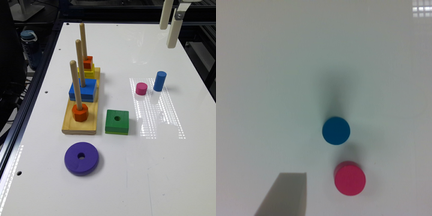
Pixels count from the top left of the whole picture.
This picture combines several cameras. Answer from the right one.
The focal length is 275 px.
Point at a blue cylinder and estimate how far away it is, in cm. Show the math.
Location: (336, 131)
Edges: (336, 116), (336, 144)
Apparent span = 144 − 116 = 28 px
Real span ≈ 2.9 cm
Distance = focal length × real span / apparent span = 275 × 2.9 / 28 = 28.5 cm
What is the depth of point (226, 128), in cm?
33.9
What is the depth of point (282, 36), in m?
0.339
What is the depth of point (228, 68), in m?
0.340
